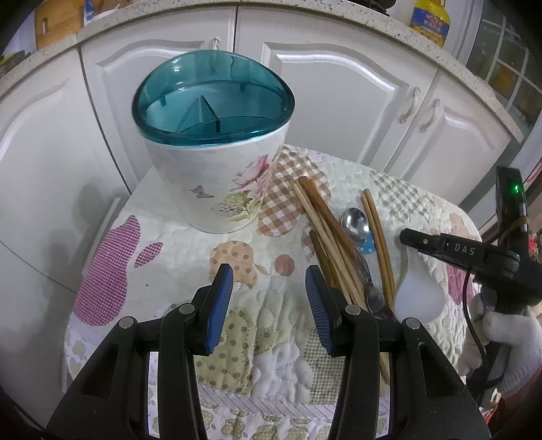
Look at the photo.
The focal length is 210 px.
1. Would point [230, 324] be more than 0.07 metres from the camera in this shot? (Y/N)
Y
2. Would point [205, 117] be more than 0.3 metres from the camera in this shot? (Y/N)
N
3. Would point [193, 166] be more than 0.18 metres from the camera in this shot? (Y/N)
N
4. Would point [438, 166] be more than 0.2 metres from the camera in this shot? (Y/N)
Y
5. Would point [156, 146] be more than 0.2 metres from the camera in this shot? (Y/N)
N
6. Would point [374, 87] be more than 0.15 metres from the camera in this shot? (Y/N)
Y
